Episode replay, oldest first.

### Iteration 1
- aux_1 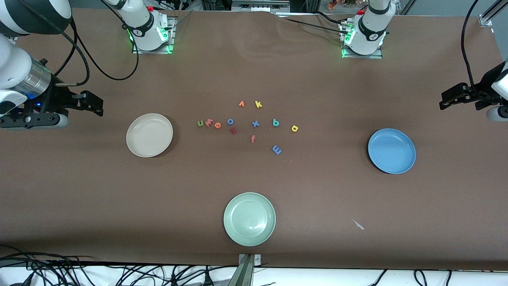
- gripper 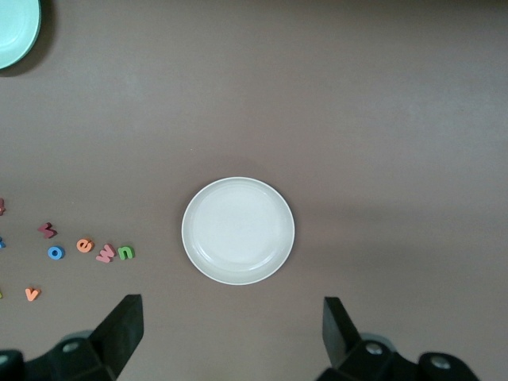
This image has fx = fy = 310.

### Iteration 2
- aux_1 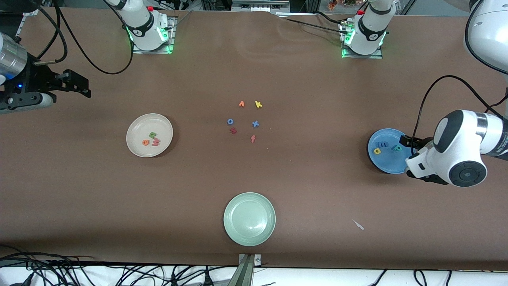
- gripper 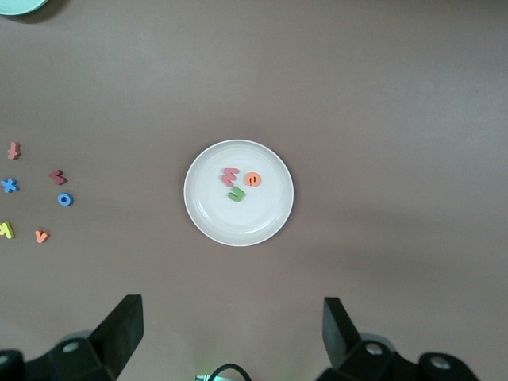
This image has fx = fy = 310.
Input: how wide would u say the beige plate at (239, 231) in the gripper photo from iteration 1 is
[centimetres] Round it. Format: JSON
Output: {"value_cm": 20}
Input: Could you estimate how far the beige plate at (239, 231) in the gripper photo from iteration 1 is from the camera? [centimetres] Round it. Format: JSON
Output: {"value_cm": 56}
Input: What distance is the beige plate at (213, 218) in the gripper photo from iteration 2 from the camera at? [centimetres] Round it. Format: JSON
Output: {"value_cm": 59}
